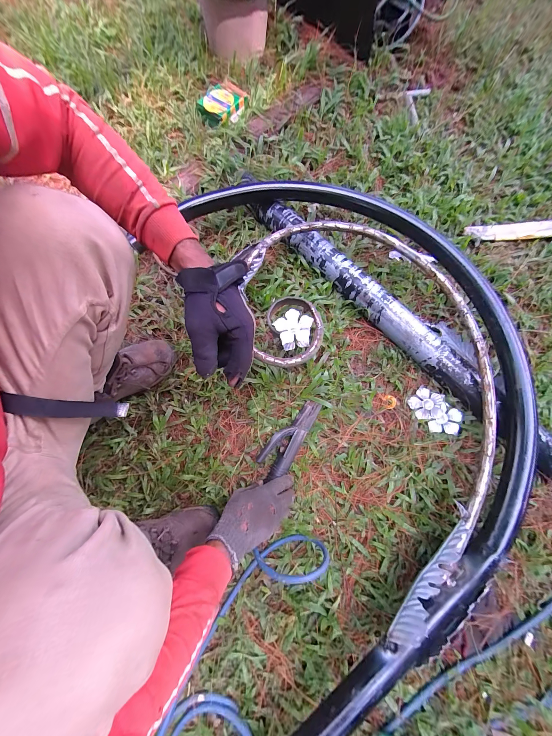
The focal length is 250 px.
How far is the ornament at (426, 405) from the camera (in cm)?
57.5
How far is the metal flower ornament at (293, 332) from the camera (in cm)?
53.1
